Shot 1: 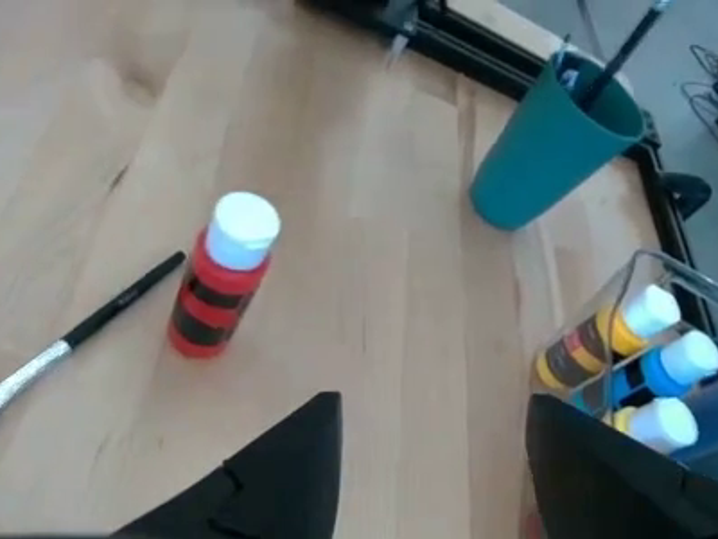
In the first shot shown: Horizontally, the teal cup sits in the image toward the right.
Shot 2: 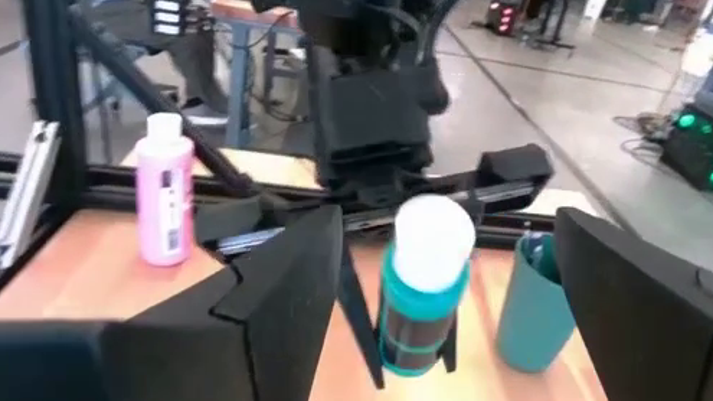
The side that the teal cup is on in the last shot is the right.
